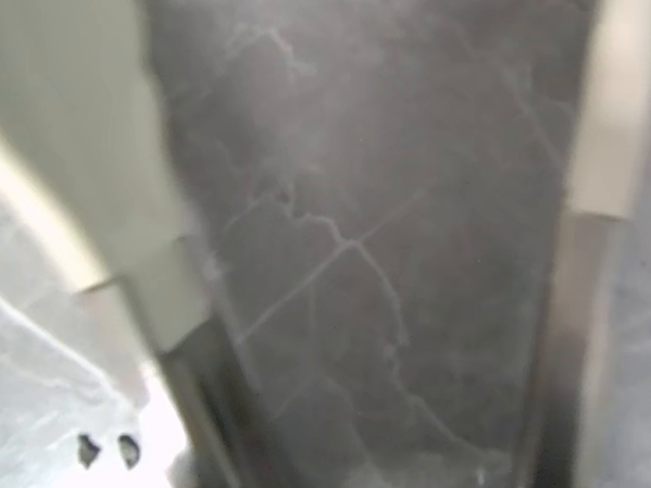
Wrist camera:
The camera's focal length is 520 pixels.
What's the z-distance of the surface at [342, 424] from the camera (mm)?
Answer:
97 mm
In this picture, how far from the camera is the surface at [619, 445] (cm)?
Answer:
9.2 cm
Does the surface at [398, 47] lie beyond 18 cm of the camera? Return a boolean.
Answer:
False
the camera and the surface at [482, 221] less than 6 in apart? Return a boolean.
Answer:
True
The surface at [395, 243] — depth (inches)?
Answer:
3.5 in
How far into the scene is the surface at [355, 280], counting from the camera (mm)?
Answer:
92 mm
